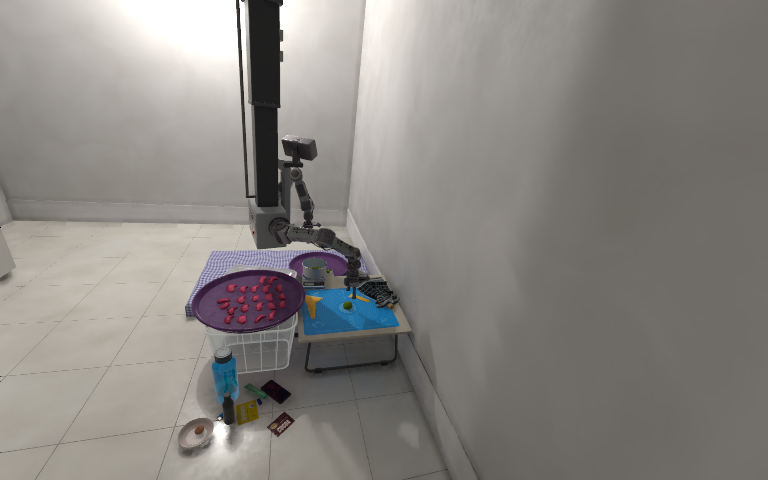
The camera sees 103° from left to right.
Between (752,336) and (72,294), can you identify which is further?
(72,294)

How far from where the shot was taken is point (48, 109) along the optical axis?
257.0cm

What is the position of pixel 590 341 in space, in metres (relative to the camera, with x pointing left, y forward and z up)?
(-0.476, 0.713, -0.234)

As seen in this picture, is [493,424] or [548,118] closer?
[548,118]

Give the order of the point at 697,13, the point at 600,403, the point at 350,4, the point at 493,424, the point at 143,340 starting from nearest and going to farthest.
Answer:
the point at 697,13, the point at 600,403, the point at 493,424, the point at 143,340, the point at 350,4

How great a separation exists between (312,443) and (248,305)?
74.1cm

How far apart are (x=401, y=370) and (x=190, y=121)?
286.0 cm

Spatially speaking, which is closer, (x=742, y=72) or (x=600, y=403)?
(x=742, y=72)

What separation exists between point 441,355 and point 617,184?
1.015 m

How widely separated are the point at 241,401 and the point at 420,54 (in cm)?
198.2

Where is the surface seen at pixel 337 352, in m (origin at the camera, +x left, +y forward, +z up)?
(0.279, 1.859, -0.676)

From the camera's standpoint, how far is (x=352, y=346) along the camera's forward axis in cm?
192.0

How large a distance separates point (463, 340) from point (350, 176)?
8.553 feet

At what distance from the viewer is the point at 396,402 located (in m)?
1.597

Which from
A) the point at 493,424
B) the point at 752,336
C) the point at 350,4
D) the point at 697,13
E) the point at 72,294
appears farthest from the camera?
the point at 350,4

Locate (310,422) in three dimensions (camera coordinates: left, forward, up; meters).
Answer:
(0.342, 1.441, -0.850)

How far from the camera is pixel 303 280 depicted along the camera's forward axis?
197.4 cm

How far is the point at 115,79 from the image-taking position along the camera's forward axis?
102.50 inches

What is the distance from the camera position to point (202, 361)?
1675 mm

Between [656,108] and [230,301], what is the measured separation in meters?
1.825

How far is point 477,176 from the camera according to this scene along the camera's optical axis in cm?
114.5

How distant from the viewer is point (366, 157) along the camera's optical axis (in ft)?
9.157

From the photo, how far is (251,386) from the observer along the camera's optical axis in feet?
5.108
